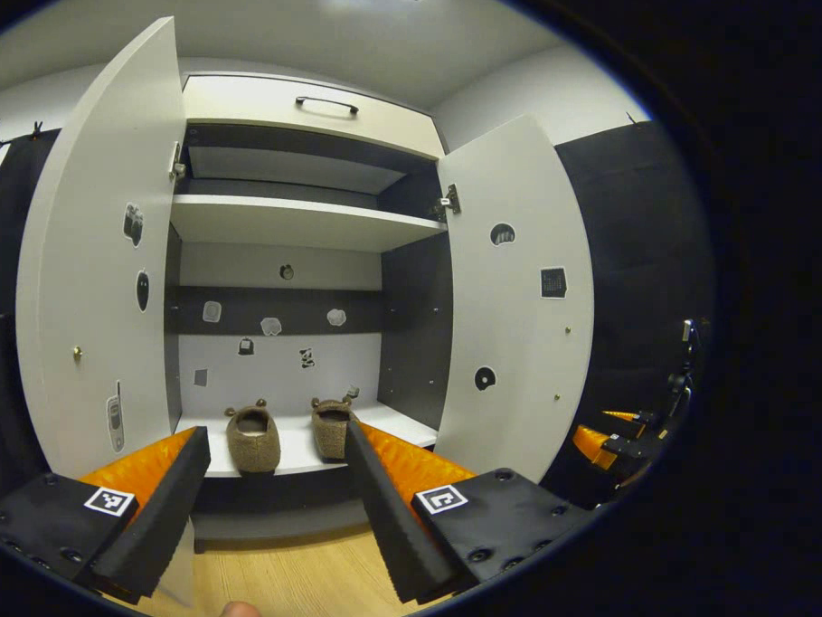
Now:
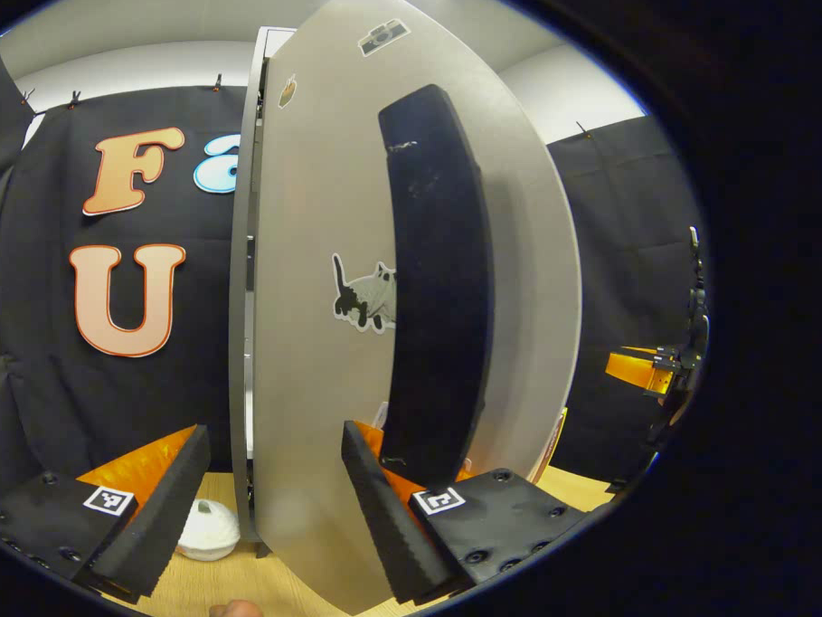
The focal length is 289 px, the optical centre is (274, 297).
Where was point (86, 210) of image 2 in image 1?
hidden
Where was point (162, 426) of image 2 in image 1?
hidden
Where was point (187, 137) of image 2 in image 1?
hidden
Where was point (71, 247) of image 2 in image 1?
hidden
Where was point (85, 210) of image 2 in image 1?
hidden
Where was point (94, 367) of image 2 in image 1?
hidden
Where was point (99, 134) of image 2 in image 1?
hidden
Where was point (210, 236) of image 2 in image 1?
hidden
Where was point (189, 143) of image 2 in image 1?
hidden
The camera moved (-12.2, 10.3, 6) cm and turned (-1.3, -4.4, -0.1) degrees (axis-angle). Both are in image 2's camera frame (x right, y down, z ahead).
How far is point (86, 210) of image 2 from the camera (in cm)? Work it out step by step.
Same point in image 1: hidden, so can't triangulate
Depth by eye ≈ 63.4 cm
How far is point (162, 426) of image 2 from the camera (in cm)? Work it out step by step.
Same point in image 1: hidden, so can't triangulate
Depth by eye ≈ 69.1 cm
